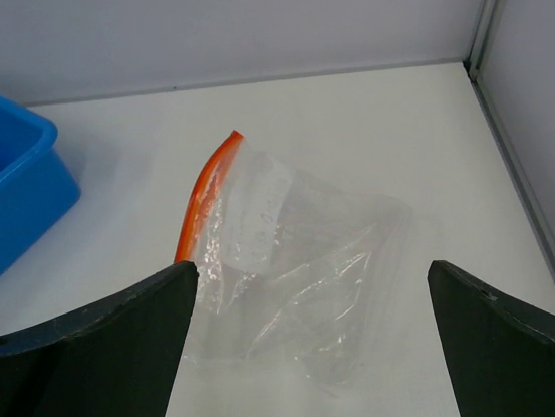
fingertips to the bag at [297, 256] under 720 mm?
yes

